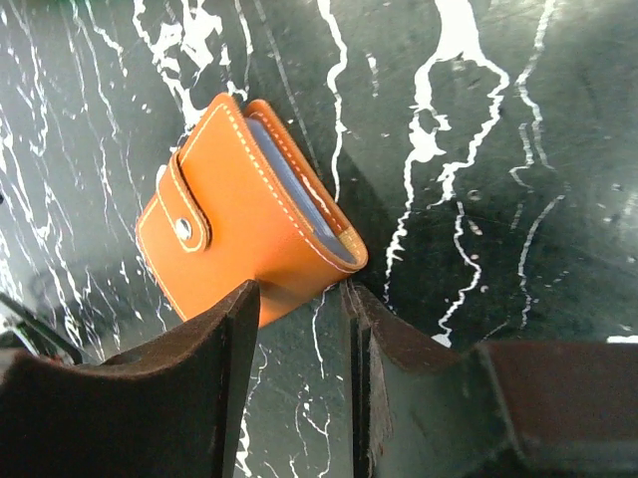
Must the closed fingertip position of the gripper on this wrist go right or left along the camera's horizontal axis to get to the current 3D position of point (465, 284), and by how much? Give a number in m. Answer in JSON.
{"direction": "right", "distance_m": 0.055}

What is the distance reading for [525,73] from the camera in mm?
95

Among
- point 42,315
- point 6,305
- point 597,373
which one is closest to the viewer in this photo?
point 597,373

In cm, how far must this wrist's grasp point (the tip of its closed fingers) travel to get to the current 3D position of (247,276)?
2.0

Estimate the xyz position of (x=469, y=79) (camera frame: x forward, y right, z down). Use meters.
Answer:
(0.102, 0.039, -0.043)

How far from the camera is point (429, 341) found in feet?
0.28

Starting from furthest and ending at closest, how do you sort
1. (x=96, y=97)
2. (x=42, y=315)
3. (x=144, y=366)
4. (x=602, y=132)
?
(x=42, y=315) > (x=96, y=97) > (x=602, y=132) > (x=144, y=366)

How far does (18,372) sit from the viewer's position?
0.03 m

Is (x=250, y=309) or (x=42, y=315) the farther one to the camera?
(x=42, y=315)

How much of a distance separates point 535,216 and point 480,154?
0.88 inches

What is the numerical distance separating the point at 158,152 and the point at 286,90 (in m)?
0.09

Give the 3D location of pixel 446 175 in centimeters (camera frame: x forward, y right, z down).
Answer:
(11.6, 3.7, -2.0)

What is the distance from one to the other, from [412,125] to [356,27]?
0.108ft

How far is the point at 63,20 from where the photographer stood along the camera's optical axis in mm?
193

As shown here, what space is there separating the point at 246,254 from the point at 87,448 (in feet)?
0.35

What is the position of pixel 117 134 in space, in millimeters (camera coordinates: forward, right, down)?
(205, -107, -57)

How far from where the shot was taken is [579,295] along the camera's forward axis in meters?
0.11

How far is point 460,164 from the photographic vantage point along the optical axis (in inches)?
4.41

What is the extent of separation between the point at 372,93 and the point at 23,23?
0.717 feet

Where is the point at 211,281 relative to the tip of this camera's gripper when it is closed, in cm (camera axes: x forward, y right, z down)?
(1.8, -3.8, 0.0)

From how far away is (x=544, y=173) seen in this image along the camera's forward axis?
101 millimetres

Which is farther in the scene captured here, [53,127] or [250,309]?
[53,127]

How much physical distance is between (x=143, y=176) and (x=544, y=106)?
0.607ft

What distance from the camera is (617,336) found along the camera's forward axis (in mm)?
106

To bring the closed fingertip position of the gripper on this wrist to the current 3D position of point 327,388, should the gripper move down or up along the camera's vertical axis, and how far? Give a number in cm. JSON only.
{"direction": "down", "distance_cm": 5.3}

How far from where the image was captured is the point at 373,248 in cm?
14.0

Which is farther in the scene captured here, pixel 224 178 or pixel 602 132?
pixel 224 178
